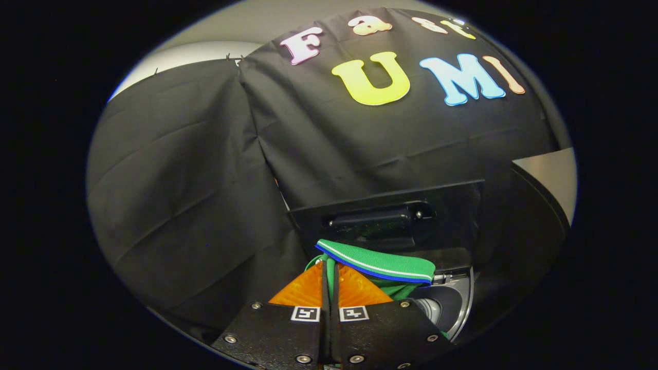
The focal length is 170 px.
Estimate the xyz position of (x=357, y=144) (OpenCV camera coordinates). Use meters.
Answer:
(0.092, -0.212, 0.632)

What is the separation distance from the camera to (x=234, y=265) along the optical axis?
54.0 cm

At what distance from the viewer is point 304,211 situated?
0.336 meters

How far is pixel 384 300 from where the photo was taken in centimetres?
7.7

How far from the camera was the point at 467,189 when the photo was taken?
0.569 feet

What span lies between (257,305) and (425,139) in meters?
0.689

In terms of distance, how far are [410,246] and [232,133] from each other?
2.619 feet

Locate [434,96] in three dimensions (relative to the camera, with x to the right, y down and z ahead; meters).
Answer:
(0.399, -0.432, 0.475)

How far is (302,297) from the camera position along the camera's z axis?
0.278 feet

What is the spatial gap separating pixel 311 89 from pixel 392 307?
2.659ft

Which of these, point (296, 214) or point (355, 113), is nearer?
point (296, 214)

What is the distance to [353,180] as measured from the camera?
68.1cm

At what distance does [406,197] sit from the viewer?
22.6cm

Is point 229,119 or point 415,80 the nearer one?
point 415,80

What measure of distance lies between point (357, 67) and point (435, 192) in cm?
70.6

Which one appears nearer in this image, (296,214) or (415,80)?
(296,214)

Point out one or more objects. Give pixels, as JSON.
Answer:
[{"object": "green ribbed garment", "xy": [378, 264]}]

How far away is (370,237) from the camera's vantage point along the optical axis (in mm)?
285
